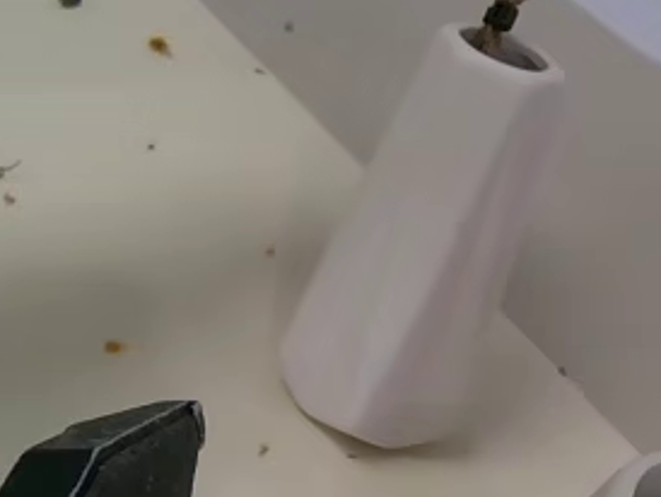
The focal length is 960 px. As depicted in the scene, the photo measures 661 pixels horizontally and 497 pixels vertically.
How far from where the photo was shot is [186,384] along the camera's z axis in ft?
1.16

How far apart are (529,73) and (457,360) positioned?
0.343ft

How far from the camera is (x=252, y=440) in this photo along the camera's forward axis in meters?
0.34

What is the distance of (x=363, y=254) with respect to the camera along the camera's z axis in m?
0.32

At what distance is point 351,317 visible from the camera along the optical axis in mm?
328

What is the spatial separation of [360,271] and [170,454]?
0.766ft

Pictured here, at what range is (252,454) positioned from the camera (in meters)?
0.34

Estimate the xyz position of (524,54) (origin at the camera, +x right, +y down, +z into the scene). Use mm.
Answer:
(63, -62, 307)

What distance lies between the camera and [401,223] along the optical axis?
1.024 ft

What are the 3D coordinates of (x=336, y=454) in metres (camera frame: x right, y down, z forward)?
(0.003, 0.076, 0.347)

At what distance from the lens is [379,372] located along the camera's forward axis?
0.33m

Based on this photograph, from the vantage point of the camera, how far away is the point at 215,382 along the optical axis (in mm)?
359

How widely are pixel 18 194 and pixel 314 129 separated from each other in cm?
18.2

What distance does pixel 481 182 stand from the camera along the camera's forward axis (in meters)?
0.30

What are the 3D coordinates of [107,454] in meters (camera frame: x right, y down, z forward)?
(-0.018, 0.017, 0.078)
